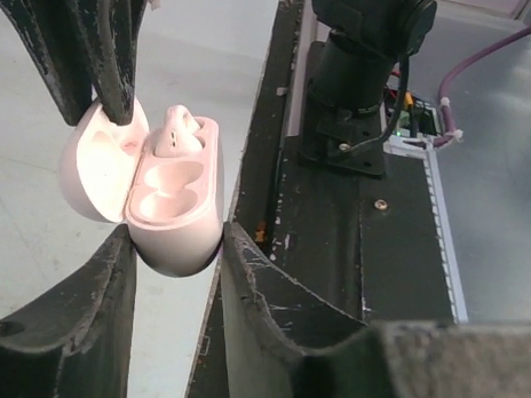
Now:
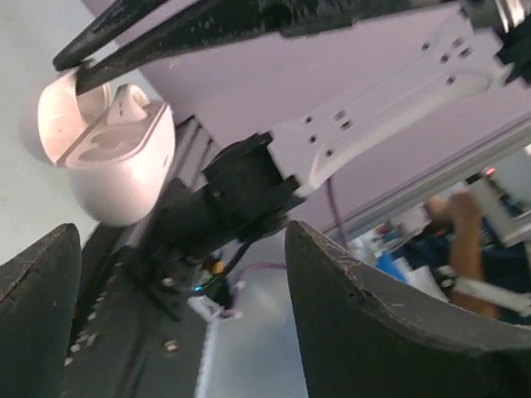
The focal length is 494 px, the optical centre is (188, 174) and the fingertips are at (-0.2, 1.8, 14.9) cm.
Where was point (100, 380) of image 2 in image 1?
[314, 273]
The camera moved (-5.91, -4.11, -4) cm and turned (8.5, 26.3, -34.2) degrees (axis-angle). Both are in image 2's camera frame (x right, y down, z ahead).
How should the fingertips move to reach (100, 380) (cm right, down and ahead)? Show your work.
In image 1: (314, 273)
Lens distortion: small
With the camera's turn undone = (314, 273) rotated by (-8.5, -26.3, 34.2) degrees = (-10, 341)
Parallax in x = -10 - 100 = -110 px
Pixels from centre = -10 - 188 = -198 px
Depth = (focal length × move right - pixels from centre × move ahead) / parallax = (494 × (-5.91) - (-198) × (-4)) / (-110) = (-2919.54 - 792) / (-110) = -3711.54 / (-110) = 33.7 cm
Right of the camera ≈ -6.1 cm
Down from the camera ≈ 14.2 cm
Offset = (right, down, depth) - fingertips = (-6.1, 14.2, 33.7) - (-0.2, 1.8, 14.9) = (-5.9, 12.4, 18.8) cm
Between the fingers? no
